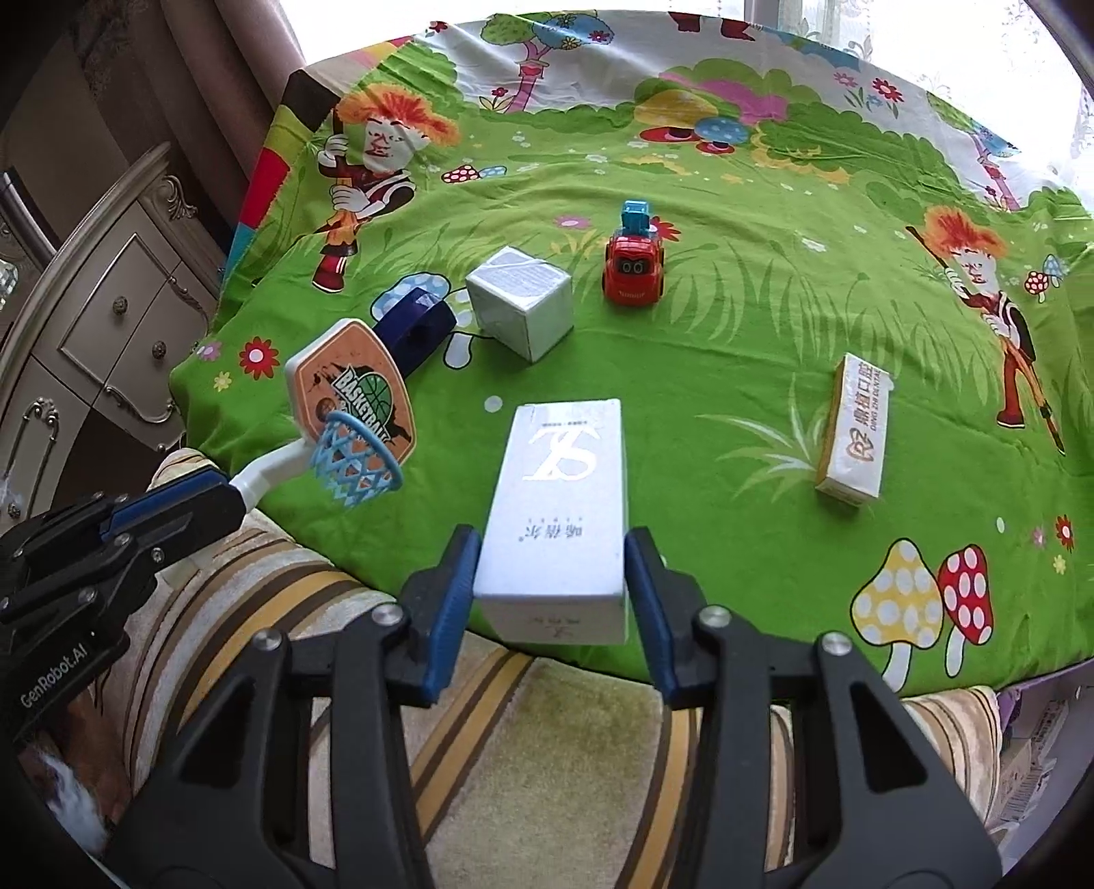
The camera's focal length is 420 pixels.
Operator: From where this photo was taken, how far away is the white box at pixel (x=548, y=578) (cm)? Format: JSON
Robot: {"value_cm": 10.3}
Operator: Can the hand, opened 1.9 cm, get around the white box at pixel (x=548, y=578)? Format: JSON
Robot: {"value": false}
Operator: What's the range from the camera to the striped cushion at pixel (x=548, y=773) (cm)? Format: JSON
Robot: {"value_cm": 9.0}
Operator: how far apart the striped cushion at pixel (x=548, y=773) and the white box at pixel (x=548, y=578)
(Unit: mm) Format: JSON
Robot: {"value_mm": 61}
